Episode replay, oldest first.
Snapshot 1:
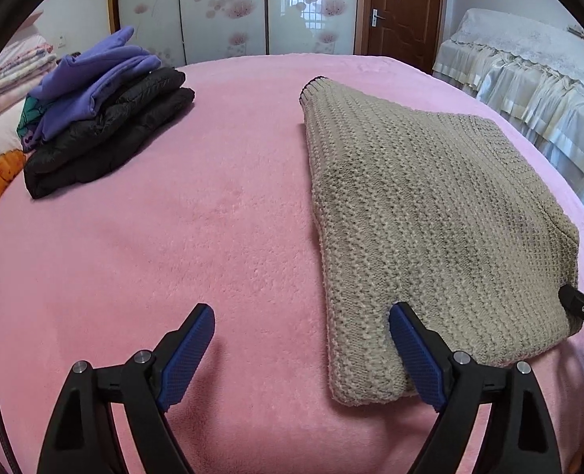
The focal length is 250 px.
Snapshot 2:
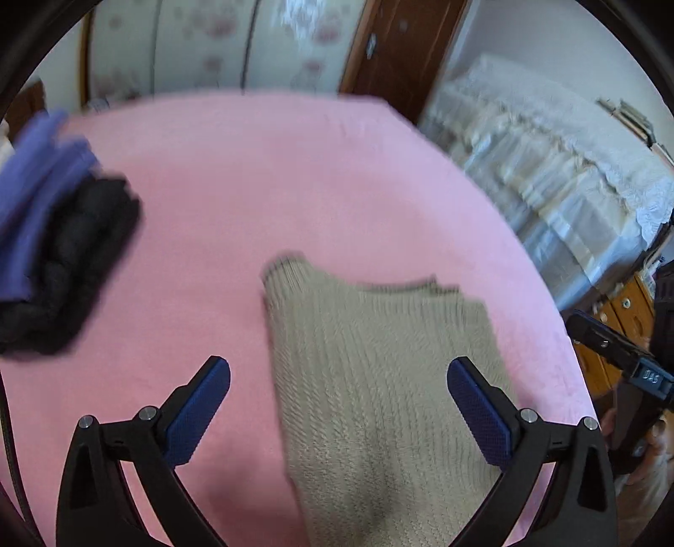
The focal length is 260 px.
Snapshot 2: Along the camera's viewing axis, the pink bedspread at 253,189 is 402 mm out.
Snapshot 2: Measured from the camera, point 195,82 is 1131 mm away.
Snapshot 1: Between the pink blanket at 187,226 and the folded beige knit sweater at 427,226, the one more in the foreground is the folded beige knit sweater.
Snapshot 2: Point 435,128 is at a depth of 1300 mm.
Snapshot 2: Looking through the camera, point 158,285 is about 256 mm away.
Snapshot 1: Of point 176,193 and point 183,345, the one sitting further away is point 176,193.
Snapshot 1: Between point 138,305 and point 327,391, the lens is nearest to point 327,391.
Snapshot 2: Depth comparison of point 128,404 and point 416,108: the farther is point 416,108.
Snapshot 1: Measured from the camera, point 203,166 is 212 mm away.
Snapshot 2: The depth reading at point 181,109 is 591 mm.
